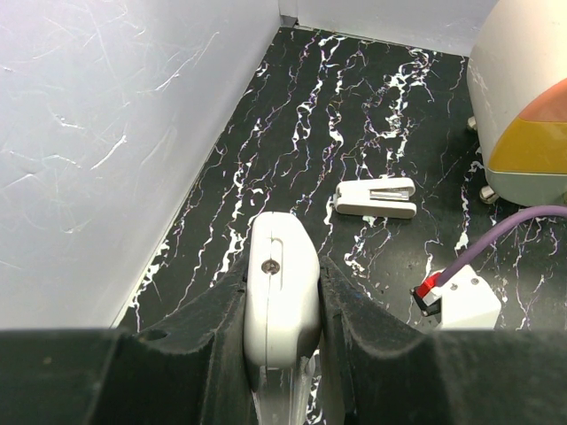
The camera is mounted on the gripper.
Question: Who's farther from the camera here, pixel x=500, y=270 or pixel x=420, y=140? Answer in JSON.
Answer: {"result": "pixel x=420, y=140"}

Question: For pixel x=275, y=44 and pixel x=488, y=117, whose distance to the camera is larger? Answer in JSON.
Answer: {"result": "pixel x=275, y=44"}

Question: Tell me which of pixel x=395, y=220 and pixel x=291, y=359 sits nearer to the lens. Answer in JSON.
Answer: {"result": "pixel x=291, y=359"}

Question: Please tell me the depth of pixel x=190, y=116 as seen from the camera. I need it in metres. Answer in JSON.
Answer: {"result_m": 0.556}

